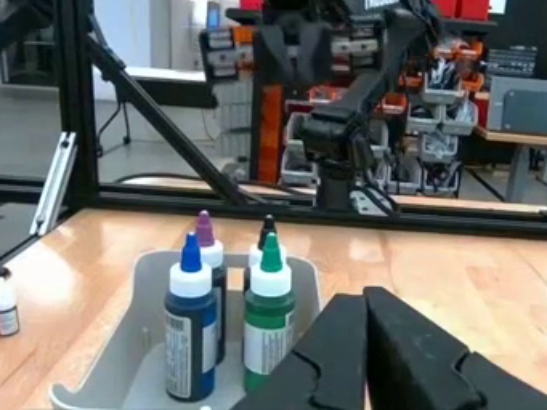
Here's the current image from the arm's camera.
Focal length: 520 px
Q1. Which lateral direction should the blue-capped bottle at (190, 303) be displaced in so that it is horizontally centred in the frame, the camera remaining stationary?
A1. right

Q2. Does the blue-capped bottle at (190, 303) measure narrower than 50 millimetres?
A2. yes

